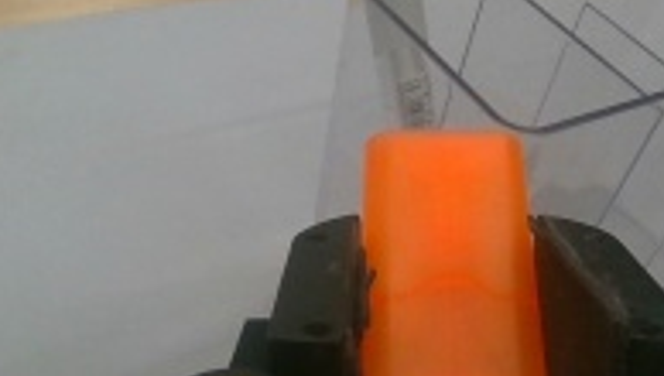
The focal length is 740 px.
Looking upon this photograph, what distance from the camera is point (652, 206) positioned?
0.609 feet

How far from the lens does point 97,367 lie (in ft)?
0.648

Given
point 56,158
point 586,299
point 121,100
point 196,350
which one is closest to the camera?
point 586,299

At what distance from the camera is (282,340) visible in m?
0.073

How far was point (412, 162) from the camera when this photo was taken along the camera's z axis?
9.4 centimetres

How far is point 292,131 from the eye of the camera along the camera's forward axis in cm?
28.3

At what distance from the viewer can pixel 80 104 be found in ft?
0.909

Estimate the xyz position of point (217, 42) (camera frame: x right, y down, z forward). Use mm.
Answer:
(-47, -60, 319)

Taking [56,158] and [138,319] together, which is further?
[56,158]

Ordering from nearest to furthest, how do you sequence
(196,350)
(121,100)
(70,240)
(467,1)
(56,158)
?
(467,1)
(196,350)
(70,240)
(56,158)
(121,100)

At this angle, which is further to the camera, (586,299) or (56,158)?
(56,158)

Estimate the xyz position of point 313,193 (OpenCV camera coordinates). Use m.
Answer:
(-0.006, 0.002, 0.260)

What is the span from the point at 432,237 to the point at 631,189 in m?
0.100

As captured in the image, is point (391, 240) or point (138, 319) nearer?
point (391, 240)

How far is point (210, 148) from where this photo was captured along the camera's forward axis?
269 mm

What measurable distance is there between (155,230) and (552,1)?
13.6cm

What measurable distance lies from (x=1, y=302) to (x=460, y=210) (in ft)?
0.534

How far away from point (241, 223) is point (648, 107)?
0.449ft

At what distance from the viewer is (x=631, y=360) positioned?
0.071 meters

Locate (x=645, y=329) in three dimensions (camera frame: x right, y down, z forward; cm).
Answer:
(3.1, 1.4, 7.1)

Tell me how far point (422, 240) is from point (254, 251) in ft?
0.498

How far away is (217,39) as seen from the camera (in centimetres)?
32.0

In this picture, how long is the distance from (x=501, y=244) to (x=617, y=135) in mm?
70
